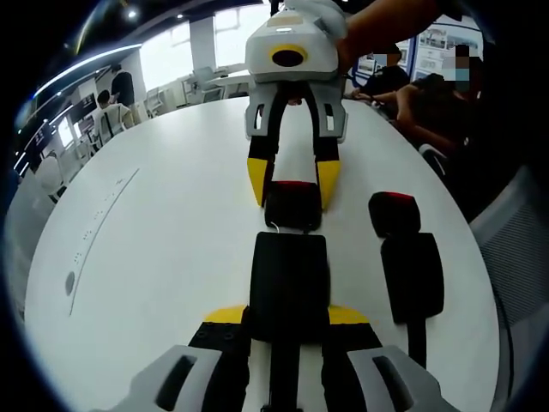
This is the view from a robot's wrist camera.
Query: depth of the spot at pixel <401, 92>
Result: It's about 65.3 cm away.
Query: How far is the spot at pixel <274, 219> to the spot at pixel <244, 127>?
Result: Best guess: 26.5 cm.
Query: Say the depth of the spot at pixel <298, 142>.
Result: Looks like 27.9 cm.
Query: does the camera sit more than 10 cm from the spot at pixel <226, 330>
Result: no
